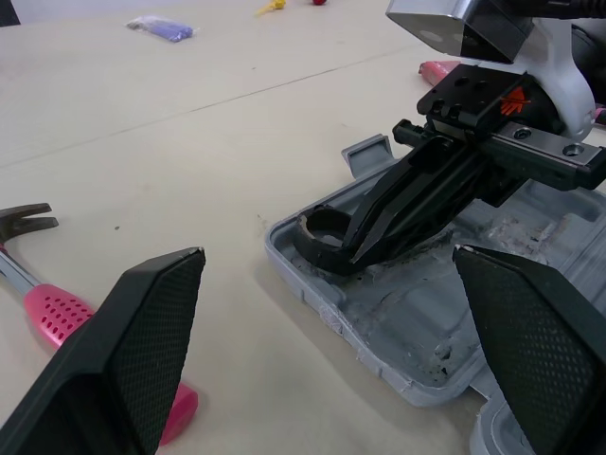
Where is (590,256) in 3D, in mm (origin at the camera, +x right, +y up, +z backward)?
(161, -16, -204)

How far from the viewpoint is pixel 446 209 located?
0.553 feet

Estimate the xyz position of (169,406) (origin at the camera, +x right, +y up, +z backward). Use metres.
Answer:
(-0.027, -0.037, -0.077)

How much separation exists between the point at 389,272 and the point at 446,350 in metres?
0.05

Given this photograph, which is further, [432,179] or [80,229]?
[80,229]

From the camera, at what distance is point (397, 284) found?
0.609 feet

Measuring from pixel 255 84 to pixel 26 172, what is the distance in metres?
0.22

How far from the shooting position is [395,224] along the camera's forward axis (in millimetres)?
169

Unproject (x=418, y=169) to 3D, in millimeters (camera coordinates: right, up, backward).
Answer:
(54, 27, -171)

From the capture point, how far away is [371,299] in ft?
0.59

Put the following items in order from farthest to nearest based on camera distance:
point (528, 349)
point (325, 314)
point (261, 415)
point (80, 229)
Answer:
point (80, 229) → point (325, 314) → point (261, 415) → point (528, 349)

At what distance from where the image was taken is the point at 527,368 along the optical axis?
71 millimetres

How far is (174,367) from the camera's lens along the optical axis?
0.262ft

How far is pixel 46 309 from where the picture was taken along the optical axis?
167 mm

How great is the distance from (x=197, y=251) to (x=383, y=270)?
0.12 m

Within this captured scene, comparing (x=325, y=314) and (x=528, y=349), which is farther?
(x=325, y=314)

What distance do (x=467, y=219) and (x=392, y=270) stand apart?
0.07m

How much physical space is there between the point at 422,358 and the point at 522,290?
96 mm

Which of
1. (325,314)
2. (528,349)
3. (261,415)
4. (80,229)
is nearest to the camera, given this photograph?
(528,349)

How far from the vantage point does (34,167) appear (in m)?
0.27

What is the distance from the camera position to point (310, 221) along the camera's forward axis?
198mm

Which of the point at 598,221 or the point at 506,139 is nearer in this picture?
the point at 506,139

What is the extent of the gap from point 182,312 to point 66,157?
0.824ft
